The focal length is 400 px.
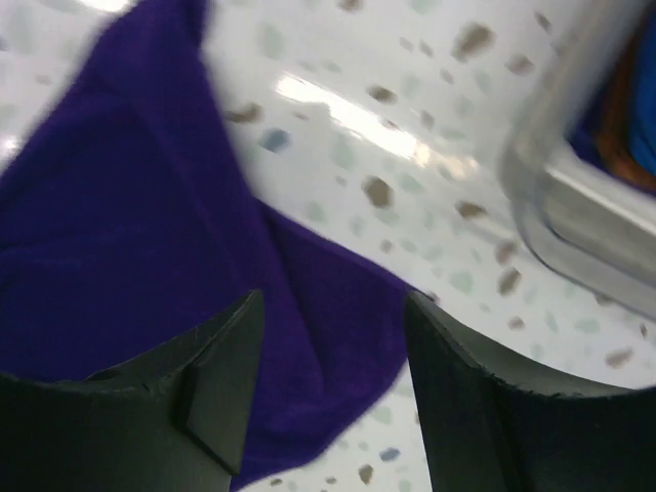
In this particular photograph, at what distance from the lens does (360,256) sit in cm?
26.6

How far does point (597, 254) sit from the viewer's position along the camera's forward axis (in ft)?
0.91

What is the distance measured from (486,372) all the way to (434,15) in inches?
8.62

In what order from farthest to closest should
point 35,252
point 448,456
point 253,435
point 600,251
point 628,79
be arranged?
point 253,435, point 600,251, point 35,252, point 628,79, point 448,456

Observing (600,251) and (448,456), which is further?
(600,251)

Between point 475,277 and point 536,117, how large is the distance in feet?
0.36

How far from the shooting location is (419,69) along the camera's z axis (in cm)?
23.4

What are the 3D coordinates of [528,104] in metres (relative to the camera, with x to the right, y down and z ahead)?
(0.117, -0.090, 0.244)

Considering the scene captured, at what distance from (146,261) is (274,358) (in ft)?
0.35

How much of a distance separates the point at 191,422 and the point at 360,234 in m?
0.20

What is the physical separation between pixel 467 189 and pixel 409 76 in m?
0.08

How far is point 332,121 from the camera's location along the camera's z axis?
239 millimetres

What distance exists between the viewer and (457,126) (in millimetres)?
245

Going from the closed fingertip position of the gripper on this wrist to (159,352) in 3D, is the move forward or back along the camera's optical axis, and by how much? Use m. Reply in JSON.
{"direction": "back", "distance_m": 0.060}

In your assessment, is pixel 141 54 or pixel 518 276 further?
pixel 518 276

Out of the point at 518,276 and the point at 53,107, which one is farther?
the point at 518,276

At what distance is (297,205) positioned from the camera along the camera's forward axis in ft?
0.83

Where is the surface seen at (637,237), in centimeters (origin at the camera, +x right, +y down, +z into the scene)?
(20.4, -1.0, 27.0)

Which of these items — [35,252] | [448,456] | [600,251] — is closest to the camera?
[448,456]

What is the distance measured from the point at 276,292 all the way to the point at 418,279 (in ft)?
0.32

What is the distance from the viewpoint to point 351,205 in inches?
10.06

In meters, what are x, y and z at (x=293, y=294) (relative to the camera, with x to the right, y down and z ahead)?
(-0.028, 0.028, 0.270)

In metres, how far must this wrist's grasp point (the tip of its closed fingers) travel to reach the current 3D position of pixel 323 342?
0.14

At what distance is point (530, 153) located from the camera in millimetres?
253

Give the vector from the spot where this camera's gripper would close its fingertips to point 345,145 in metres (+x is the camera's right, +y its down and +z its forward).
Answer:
(0.007, -0.083, 0.095)

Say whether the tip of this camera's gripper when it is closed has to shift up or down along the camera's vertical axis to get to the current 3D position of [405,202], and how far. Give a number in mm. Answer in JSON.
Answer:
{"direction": "up", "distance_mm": 50}

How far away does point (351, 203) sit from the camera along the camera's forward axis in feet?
0.84
